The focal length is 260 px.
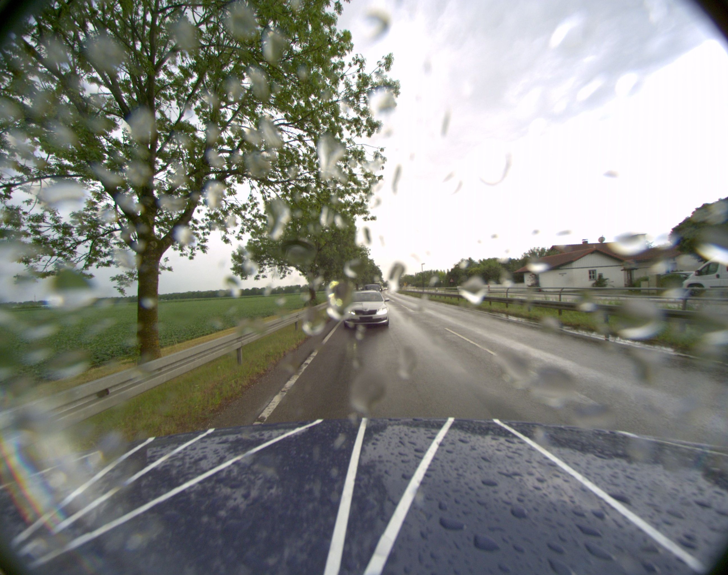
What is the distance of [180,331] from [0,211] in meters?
12.2

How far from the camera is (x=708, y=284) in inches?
579

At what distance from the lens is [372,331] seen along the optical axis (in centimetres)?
966

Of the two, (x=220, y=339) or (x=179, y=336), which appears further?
(x=179, y=336)

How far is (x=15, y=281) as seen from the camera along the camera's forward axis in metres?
6.89

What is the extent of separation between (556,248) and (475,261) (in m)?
22.6

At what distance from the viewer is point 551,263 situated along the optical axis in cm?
3173

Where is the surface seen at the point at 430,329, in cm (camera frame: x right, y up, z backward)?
(249, -148, -972)

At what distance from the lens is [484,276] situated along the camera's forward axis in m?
42.2

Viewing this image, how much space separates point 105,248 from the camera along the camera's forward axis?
31.1 feet

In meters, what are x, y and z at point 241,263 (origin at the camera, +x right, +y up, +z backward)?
(-10.70, 2.34, -22.10)

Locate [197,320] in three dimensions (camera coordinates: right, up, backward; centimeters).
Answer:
(-1759, -315, -2669)

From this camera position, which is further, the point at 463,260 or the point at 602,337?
the point at 463,260

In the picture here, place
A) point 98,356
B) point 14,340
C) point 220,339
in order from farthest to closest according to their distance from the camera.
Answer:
point 14,340 → point 220,339 → point 98,356

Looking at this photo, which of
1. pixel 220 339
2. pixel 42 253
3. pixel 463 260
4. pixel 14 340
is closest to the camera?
pixel 42 253

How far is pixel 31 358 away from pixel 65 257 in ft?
24.9

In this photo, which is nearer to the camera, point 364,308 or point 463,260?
point 364,308

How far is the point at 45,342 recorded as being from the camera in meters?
16.5

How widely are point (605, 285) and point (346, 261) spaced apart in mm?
28929

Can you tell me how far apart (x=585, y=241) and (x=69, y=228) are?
190 feet

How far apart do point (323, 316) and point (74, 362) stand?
35.1 feet

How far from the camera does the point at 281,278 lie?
30.3 metres

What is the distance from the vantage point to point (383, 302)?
36.7 feet
